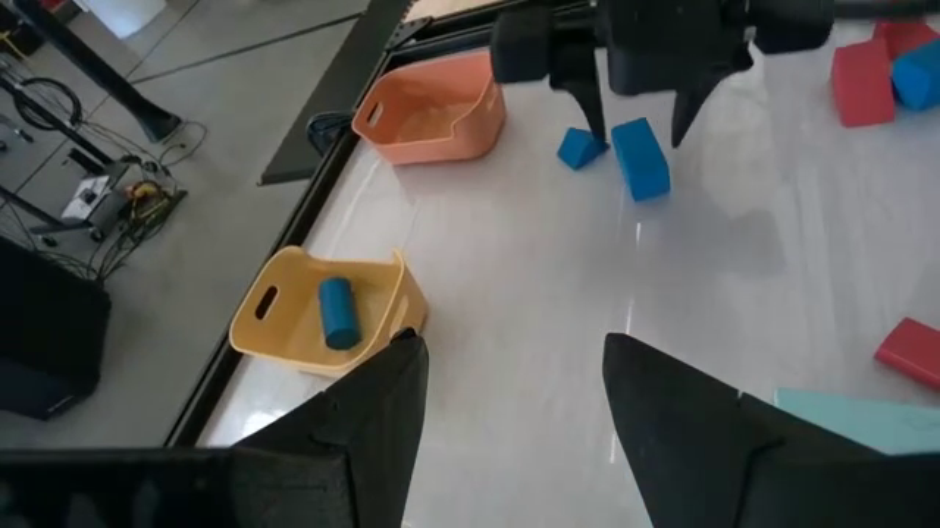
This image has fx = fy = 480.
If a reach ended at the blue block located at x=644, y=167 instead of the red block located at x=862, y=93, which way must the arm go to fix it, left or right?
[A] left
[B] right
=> [B] right
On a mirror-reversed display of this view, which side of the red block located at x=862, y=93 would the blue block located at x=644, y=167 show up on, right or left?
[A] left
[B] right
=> [B] right
